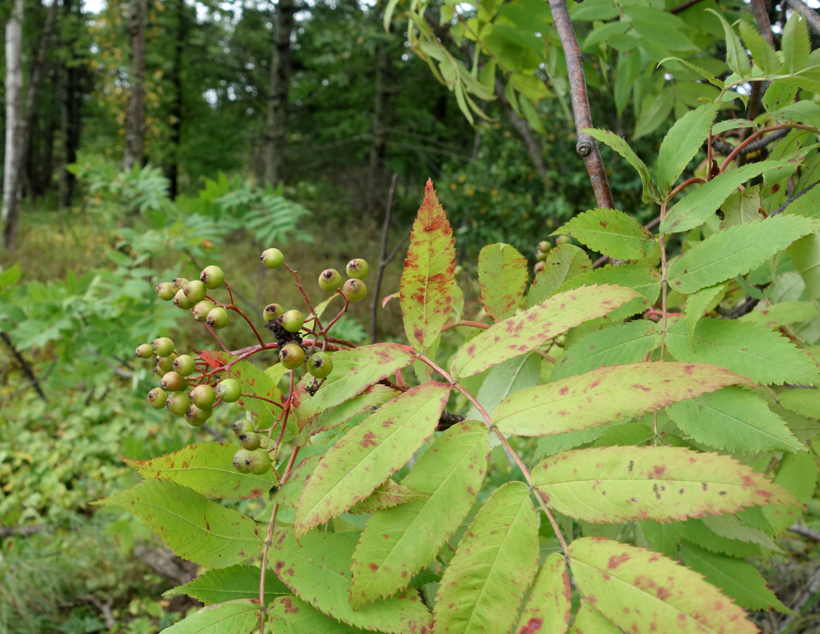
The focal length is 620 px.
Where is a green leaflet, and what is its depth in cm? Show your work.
Location: (650, 483)
Edge pixels: (532, 480), (790, 496)
Apparent span = √((790 - 532)² + (496 - 480)²) = 258 px
Physical span ≈ 6.7 cm
Distance from the camera = focal length · physical span / apparent span = 620 · 6.7 / 258 = 16.1 cm
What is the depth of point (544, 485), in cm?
17.9
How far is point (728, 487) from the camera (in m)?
0.150
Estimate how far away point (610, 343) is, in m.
0.214
